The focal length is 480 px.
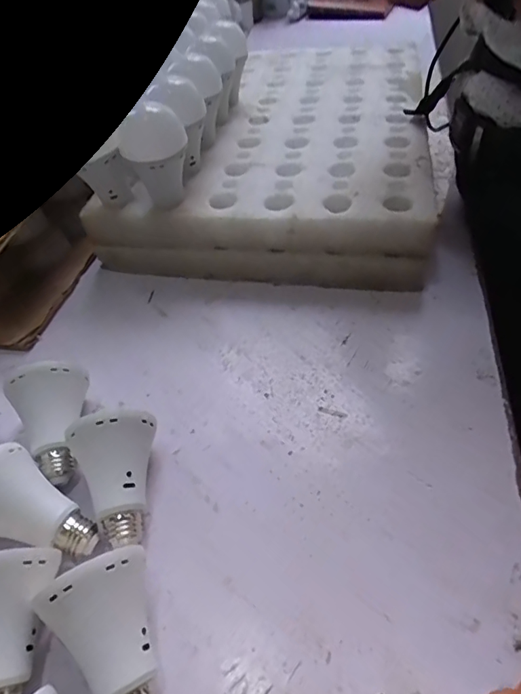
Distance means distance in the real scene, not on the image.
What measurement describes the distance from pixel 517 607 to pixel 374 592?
0.275 ft

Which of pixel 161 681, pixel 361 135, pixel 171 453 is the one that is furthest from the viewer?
pixel 361 135

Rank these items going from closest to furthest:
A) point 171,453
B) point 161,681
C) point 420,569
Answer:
point 161,681
point 420,569
point 171,453

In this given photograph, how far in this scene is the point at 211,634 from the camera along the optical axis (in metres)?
0.289

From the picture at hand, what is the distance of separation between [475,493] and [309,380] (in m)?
0.155

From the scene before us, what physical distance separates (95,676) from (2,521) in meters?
0.115

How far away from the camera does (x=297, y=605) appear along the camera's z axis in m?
0.296

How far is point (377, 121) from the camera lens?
23.59 inches

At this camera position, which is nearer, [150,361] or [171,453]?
[171,453]

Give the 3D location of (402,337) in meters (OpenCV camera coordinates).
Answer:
(0.130, -0.008, 0.438)

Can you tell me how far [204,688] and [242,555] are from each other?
76mm

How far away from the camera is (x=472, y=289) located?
18.90 inches

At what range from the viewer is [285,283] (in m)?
0.511

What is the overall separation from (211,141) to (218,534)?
44.4 centimetres

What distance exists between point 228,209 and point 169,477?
10.85 inches

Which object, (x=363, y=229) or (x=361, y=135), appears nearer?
(x=363, y=229)

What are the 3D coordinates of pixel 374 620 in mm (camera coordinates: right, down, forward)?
(69, 165, 288)

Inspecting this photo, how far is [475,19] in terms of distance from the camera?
0.464 meters

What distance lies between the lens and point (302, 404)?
402 millimetres

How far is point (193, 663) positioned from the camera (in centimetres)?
28.0

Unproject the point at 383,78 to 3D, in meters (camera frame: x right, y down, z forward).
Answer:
(0.179, -0.390, 0.695)

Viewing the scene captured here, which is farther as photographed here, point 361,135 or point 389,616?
point 361,135

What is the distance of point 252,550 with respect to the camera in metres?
0.321
